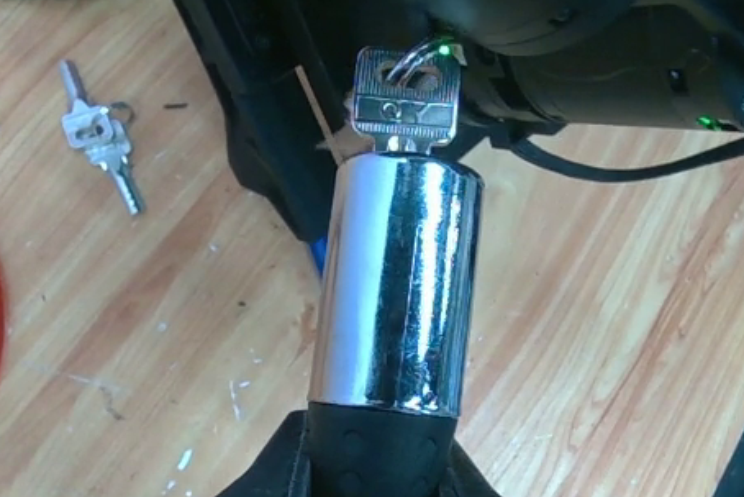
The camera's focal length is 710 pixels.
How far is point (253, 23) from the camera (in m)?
0.19
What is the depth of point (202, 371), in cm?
28.8
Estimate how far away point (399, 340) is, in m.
0.10
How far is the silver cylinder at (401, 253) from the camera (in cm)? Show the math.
True size ≈ 3.8 cm
Edges: (383, 408), (414, 154)
Size in the image = √((414 - 383)² + (408 - 154)²) = 256 px
Distance from the camera = focal length × true size / size in the image = 710 × 3.8 / 256 = 10.5 cm
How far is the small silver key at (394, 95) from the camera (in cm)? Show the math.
True size ≈ 1.7 cm
Edges: (352, 93), (458, 100)
Size in the image = √((458 - 352)² + (100 - 93)²) = 106 px
Distance from the camera = focal length × true size / size in the image = 710 × 1.7 / 106 = 11.4 cm
